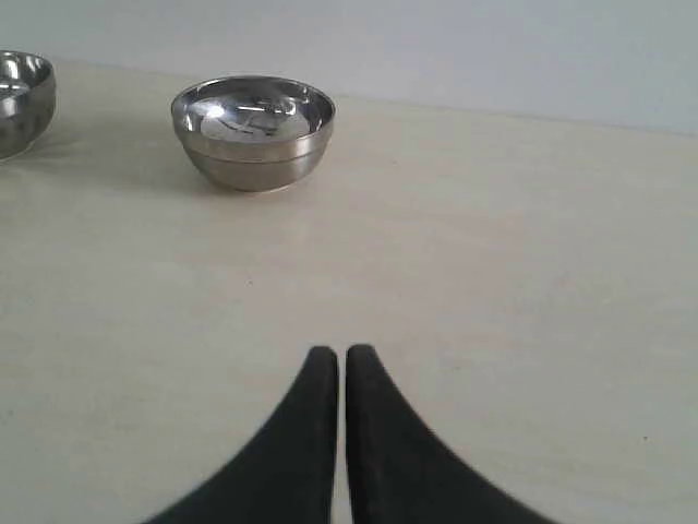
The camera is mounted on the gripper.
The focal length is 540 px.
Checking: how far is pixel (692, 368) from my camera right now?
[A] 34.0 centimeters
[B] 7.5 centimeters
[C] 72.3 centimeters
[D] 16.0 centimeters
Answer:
[A] 34.0 centimeters
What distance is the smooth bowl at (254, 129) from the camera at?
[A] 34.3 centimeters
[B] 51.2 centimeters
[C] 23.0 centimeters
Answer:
[B] 51.2 centimeters
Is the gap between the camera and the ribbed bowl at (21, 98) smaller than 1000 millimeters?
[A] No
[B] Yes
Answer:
[B] Yes
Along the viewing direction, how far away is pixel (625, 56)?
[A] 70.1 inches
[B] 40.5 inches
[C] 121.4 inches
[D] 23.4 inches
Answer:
[D] 23.4 inches
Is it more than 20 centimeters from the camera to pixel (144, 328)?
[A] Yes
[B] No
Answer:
[A] Yes
